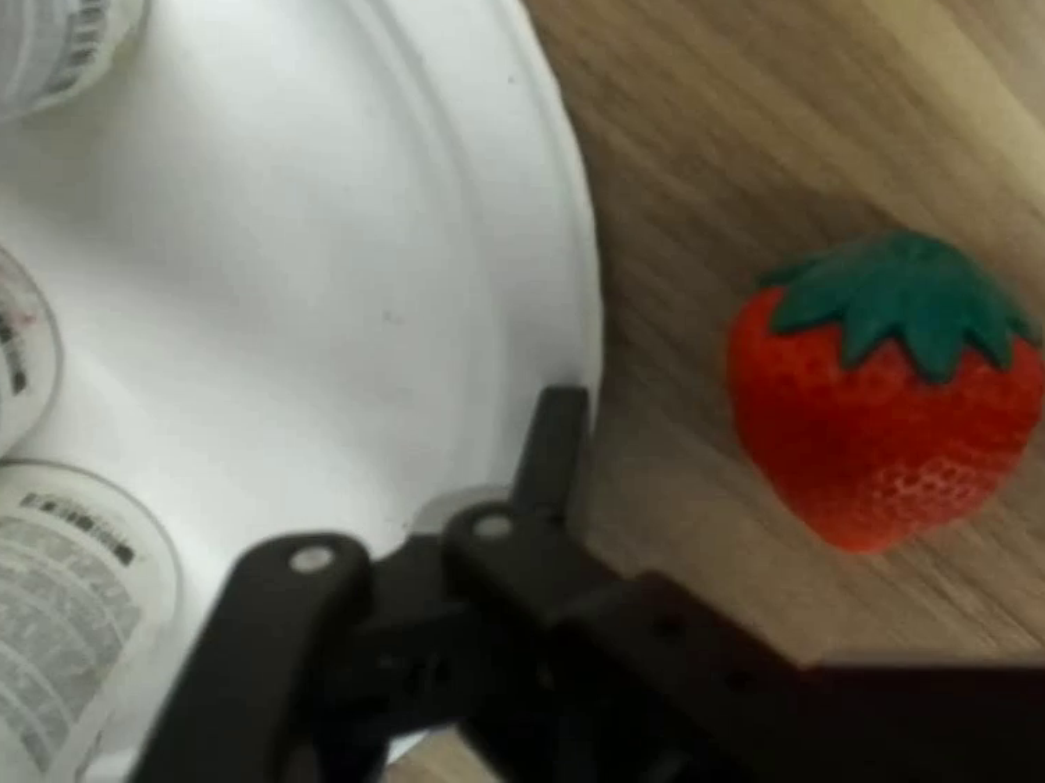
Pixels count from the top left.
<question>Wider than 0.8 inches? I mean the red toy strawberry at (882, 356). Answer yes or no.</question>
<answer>yes</answer>
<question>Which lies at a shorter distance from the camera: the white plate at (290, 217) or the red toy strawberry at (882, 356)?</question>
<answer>the red toy strawberry</answer>
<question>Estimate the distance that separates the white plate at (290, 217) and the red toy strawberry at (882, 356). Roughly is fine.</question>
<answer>roughly 10 centimetres</answer>
